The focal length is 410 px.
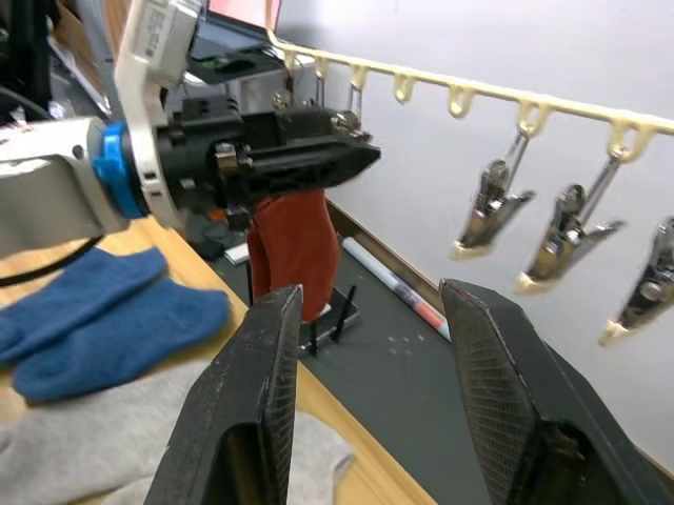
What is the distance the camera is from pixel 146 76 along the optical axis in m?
0.182

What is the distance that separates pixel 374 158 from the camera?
21.6 centimetres

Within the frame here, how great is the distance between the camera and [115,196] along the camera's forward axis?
0.199 m

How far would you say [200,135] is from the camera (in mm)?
196

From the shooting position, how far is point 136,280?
0.395 meters

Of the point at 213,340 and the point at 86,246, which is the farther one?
the point at 213,340

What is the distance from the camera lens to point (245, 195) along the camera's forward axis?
0.204 meters

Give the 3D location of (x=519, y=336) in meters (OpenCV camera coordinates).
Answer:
(0.031, 0.015, 0.071)

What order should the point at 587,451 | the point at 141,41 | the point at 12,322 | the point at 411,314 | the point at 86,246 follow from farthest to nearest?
the point at 411,314
the point at 12,322
the point at 86,246
the point at 141,41
the point at 587,451

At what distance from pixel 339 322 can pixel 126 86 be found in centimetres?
98.7

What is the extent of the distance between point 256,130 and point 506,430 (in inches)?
7.64

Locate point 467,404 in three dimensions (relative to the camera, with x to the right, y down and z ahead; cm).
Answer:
(2.7, 3.2, 8.7)

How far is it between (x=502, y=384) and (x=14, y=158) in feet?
0.704

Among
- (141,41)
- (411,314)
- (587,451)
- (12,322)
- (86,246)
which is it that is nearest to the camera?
(587,451)

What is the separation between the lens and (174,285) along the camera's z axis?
39.3 centimetres

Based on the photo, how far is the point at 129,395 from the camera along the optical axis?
0.312 meters

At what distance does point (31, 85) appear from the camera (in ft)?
3.395

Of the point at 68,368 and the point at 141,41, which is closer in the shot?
the point at 141,41

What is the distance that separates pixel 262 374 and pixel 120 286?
37.4 centimetres

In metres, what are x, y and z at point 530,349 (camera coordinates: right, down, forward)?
(0.032, 0.016, 0.068)

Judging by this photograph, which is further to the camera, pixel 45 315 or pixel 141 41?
pixel 45 315

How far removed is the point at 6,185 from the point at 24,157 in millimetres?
15

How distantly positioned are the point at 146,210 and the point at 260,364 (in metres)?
0.168
